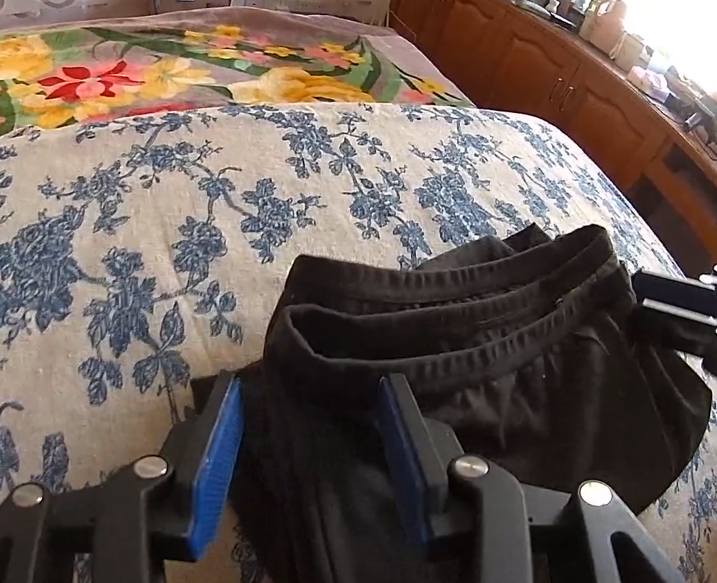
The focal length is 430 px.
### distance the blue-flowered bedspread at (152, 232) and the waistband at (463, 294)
13.8 centimetres.

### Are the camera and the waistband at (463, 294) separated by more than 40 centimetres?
No.

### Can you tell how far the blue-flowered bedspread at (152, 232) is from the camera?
17.4 centimetres.

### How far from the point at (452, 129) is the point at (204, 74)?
69.5 centimetres.

